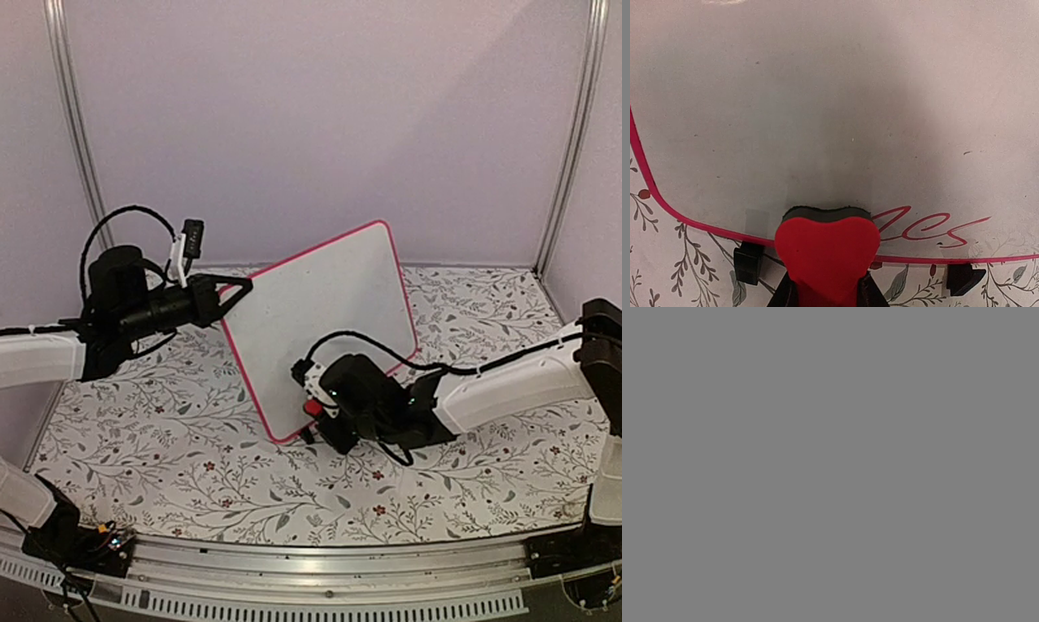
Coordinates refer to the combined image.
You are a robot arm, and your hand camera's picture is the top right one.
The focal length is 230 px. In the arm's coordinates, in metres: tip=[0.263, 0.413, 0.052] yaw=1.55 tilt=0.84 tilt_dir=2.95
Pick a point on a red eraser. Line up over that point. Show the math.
Red eraser: pixel (827, 246)
Spot straight below the gripper: (827, 278)
Error right in the image ~ -0.003 m
Error up in the image ~ 0.014 m
Image right, in the arm's axes = (cos(yaw), sin(yaw)) = (cos(1.55), sin(1.55)) = (0.021, 1.000)
Image up, in the arm's axes = (-sin(yaw), cos(yaw)) = (-1.000, 0.021)
Move = error right * image right + error up * image up = -0.003 * (0.021, 1.000) + 0.014 * (-1.000, 0.021) = (-0.014, -0.003) m
New position = tip + move = (0.263, 0.413) + (-0.014, -0.003) = (0.249, 0.410) m
Length of the move = sqrt((-0.014)**2 + (-0.003)**2) = 0.014 m
Already lined up (within 0.02 m)? 0.014 < 0.02, so yes
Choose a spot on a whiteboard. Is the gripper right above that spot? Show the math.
Whiteboard: pixel (811, 121)
Spot straight below the gripper: (827, 278)
Error right in the image ~ -0.013 m
Error up in the image ~ 0.047 m
Image right, in the arm's axes = (cos(yaw), sin(yaw)) = (cos(1.55), sin(1.55)) = (0.021, 1.000)
Image up, in the arm's axes = (-sin(yaw), cos(yaw)) = (-1.000, 0.021)
Move = error right * image right + error up * image up = -0.013 * (0.021, 1.000) + 0.047 * (-1.000, 0.021) = (-0.047, -0.012) m
New position = tip + move = (0.263, 0.413) + (-0.047, -0.012) = (0.216, 0.401) m
Length of the move = sqrt((-0.047)**2 + (-0.012)**2) = 0.049 m
Lined up (within 0.02 m)? 0.049 >= 0.02, so no
